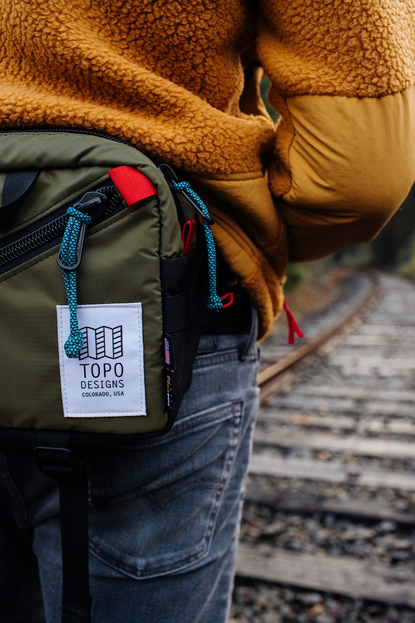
Checking: how far is the orange cordura tag @ 132,184 from my camera right now (cm)? Leave out the unit. 49.0
Which sits in front relative to the camera, the belt loop @ 250,335 or the teal cord zipper pull @ 74,260? teal cord zipper pull
Before I do anything, I need to know how wide the teal cord zipper pull @ 74,260 is. Answer in cm. Leave out the unit. 1.5
Identify the larger of the belt loop @ 250,335 and the teal cord zipper pull @ 74,260. teal cord zipper pull
Before the grasp: does the orange cordura tag @ 132,184 fit within a 5 centimeters grip aperture? Return a boolean. True
